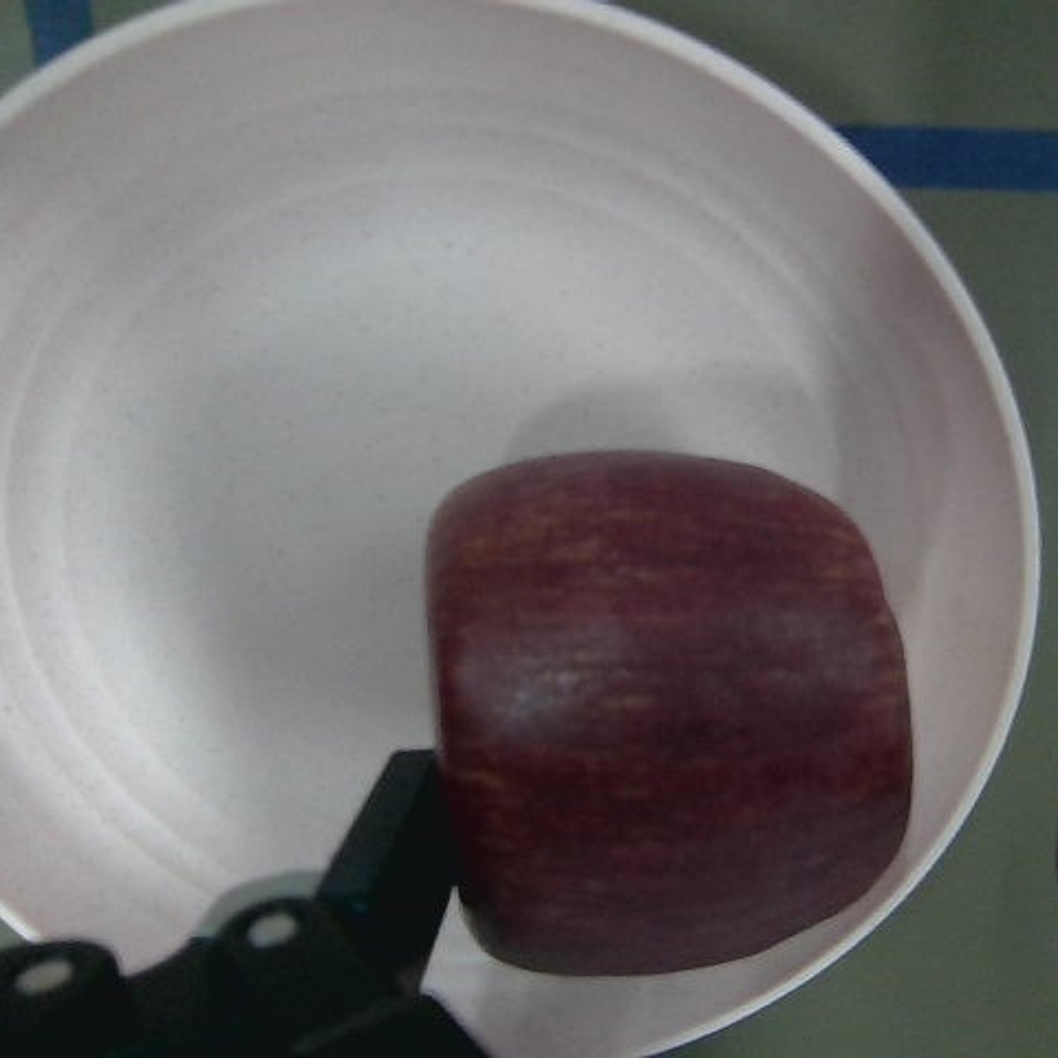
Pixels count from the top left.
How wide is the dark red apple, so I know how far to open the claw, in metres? 0.060
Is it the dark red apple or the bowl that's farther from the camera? bowl
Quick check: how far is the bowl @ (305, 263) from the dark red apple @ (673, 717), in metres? 0.100
